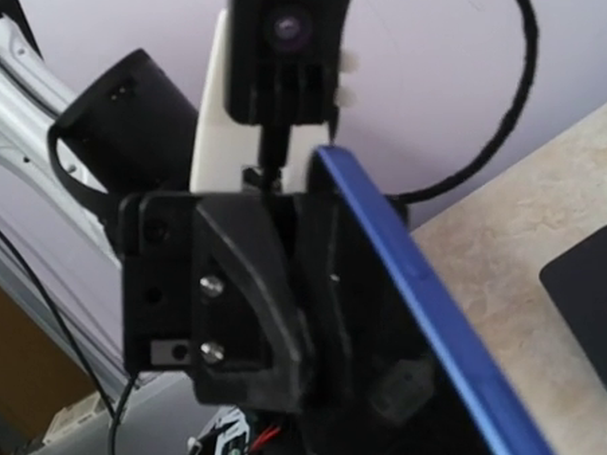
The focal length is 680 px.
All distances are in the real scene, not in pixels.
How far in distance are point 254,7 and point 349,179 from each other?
82mm

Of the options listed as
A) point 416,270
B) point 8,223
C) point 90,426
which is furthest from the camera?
point 90,426

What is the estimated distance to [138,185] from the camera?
11.34 inches

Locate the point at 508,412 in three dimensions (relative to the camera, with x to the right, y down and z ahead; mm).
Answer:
(26, 24, 84)

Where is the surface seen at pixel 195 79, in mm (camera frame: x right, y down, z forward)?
(-109, -150, 680)

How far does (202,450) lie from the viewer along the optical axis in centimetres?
61.6

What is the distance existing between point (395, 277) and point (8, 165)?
448 millimetres

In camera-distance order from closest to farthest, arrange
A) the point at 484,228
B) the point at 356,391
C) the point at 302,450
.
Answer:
the point at 356,391 → the point at 302,450 → the point at 484,228

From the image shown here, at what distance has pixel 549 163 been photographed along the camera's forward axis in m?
0.631

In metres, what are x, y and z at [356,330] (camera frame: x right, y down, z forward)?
(0.010, 0.020, 0.133)

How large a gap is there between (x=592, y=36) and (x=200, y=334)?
1.998ft

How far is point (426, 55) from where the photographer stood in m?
0.677

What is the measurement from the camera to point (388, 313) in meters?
0.117

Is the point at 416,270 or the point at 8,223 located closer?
the point at 416,270

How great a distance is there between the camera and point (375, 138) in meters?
0.714

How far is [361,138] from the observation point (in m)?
0.714

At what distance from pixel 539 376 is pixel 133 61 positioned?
0.317 meters

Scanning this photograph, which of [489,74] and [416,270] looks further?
[489,74]

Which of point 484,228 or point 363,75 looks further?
point 363,75

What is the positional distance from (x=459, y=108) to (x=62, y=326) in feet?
1.649

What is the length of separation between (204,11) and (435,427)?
2.017ft

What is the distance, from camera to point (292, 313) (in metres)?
0.162

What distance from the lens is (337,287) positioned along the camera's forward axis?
144 mm
